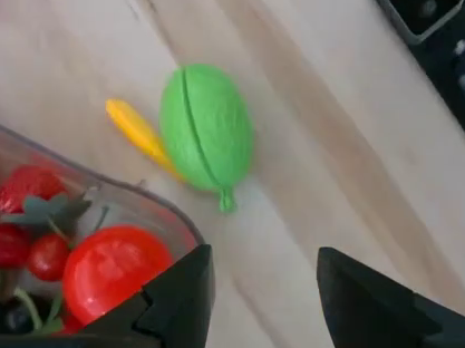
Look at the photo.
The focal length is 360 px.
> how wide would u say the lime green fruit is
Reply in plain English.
Around 1.9 inches, I'd say.
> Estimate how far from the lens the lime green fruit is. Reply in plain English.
The lime green fruit sits about 7.1 inches away.
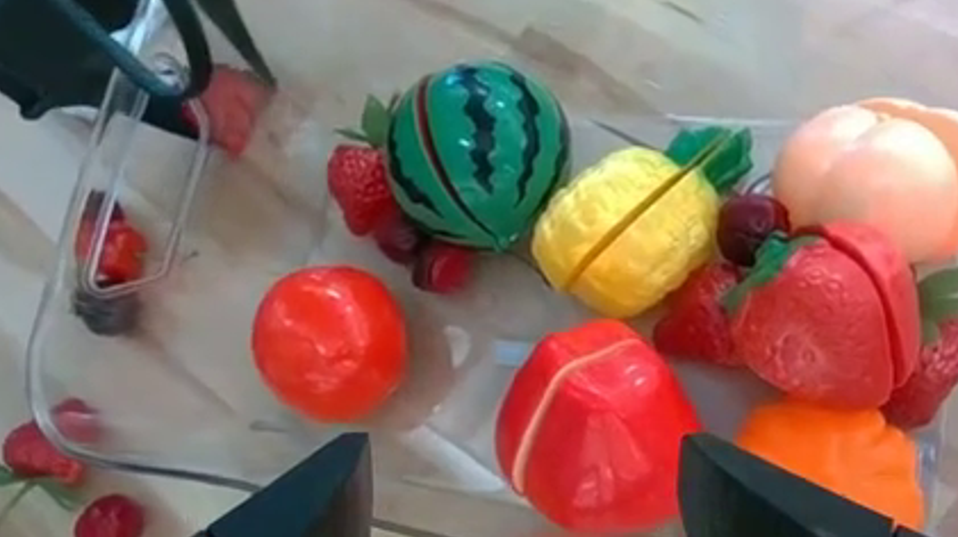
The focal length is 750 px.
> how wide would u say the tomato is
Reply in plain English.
Around 2.0 inches, I'd say.
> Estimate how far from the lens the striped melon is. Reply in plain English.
The striped melon sits about 9.3 inches away.
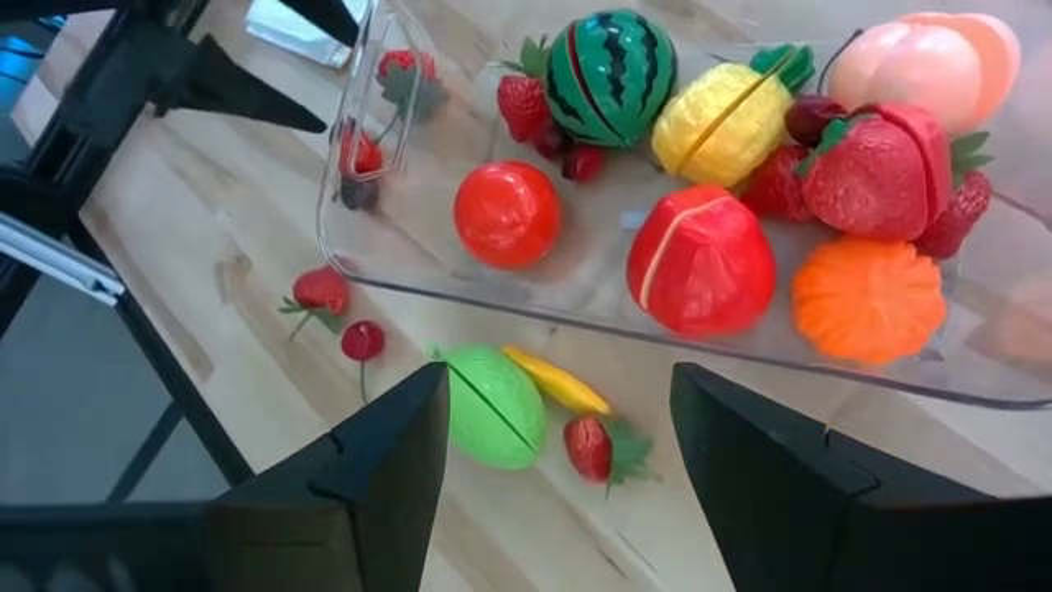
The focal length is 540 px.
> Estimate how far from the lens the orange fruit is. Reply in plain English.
The orange fruit sits about 7.8 inches away.
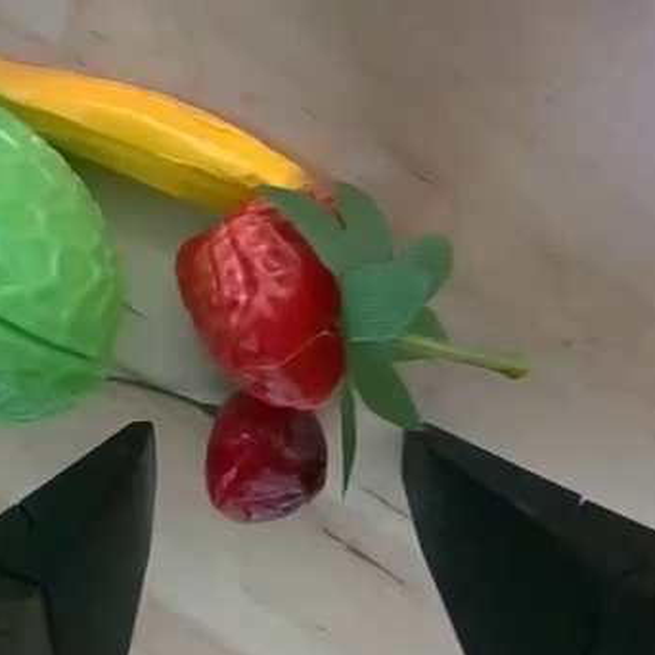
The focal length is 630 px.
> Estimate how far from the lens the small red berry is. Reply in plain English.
The small red berry sits about 3.9 inches away.
